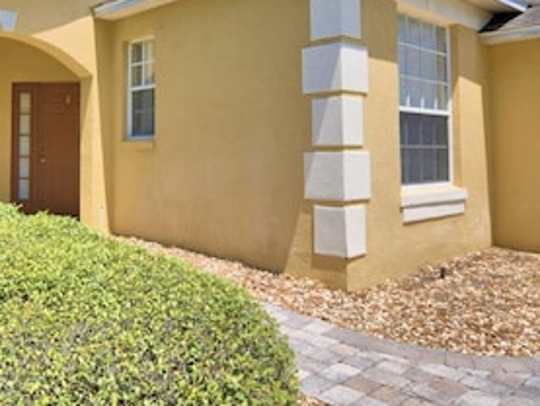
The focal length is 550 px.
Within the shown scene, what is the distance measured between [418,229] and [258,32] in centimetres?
318

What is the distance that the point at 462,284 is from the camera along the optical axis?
7040 millimetres

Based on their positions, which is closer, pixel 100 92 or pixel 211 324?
pixel 211 324

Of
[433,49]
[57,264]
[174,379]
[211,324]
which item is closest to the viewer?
[174,379]

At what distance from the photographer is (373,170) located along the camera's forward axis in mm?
6593

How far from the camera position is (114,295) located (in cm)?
335

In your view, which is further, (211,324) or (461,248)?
(461,248)

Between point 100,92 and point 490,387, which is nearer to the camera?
point 490,387

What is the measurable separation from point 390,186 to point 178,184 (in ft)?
9.70

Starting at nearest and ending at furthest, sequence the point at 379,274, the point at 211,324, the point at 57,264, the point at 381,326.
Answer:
the point at 211,324 < the point at 57,264 < the point at 381,326 < the point at 379,274

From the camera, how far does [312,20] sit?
20.1ft

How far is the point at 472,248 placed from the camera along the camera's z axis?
8574 mm

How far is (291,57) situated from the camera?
6421 millimetres

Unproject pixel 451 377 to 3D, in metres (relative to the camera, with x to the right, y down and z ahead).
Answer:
(1.27, 1.22, 4.45)

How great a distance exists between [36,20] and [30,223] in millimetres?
3988

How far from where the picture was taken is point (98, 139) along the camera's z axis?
8.76 metres

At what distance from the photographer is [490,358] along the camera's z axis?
4.91 m

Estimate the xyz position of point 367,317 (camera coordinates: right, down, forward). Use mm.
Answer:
(889, 1049, 5685)

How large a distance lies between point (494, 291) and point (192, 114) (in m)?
4.28

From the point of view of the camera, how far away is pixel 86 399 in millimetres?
2313

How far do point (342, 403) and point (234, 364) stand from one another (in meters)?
1.35

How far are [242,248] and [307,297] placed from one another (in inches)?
55.2

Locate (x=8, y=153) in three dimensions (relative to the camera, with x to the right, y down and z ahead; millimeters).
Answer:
(-5156, -973, 10312)
